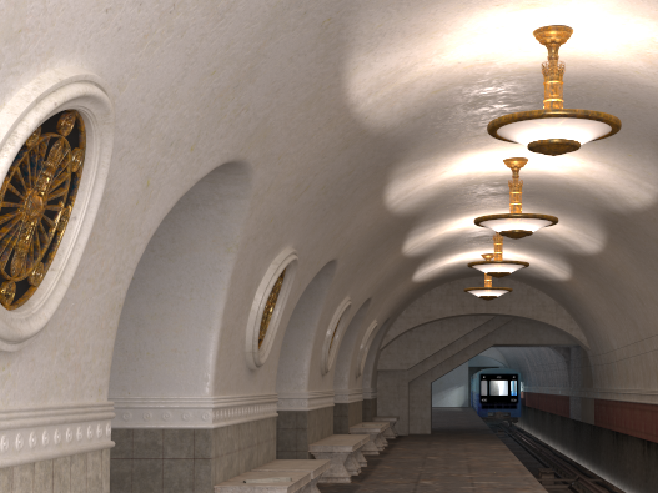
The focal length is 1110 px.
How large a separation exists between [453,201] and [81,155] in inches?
425

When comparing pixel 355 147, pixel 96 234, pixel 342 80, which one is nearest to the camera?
pixel 96 234

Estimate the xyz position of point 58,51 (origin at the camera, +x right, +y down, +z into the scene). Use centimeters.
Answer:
(-106, -76, 450)

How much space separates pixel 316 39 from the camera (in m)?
6.92

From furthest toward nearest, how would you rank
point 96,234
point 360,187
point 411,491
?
1. point 411,491
2. point 360,187
3. point 96,234

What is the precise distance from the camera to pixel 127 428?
29.7 feet

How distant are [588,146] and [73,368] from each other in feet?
25.4

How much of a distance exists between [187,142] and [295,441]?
901 cm

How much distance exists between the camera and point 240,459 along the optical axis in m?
10.2

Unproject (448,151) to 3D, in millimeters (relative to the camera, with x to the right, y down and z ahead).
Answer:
(1316, -1038, 12135)

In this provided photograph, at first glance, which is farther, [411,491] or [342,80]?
[411,491]

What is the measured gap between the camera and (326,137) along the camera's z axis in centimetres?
899

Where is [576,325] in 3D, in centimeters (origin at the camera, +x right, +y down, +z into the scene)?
(611, 194, 2695)

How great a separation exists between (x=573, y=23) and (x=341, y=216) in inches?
171

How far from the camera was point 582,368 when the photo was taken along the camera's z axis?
1183 inches

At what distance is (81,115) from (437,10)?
3351 millimetres

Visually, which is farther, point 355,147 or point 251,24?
point 355,147

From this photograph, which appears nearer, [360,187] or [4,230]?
[4,230]

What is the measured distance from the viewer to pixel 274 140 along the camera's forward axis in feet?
26.0

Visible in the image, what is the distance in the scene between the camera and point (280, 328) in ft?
39.4

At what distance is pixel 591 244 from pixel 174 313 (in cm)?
1032

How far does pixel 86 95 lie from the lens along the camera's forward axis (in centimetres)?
468

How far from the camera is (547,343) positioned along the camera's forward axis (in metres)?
29.4
